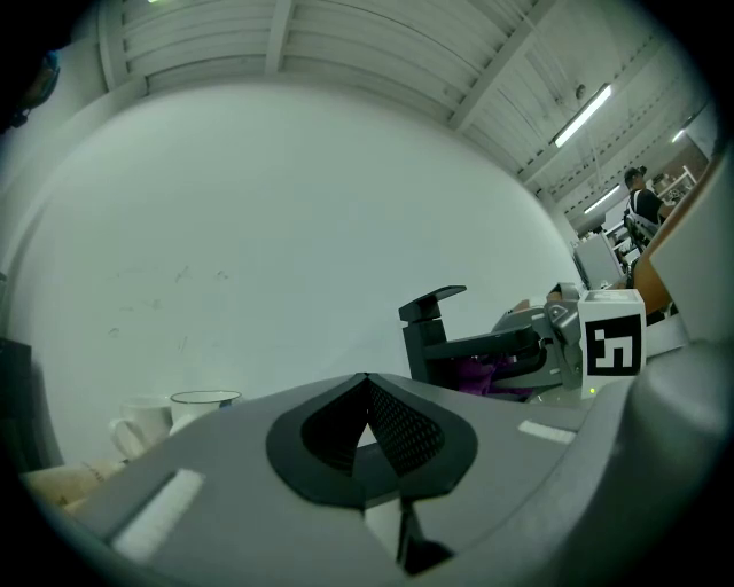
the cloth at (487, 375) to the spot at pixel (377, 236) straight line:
28.8cm
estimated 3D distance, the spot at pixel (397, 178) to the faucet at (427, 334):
43.5cm
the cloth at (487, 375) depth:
17.9cm
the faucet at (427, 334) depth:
20.2cm
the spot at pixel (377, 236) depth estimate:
32.4cm
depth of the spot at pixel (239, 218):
23.9cm
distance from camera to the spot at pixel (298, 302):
23.2cm
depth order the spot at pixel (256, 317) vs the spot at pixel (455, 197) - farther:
The spot at pixel (455, 197)
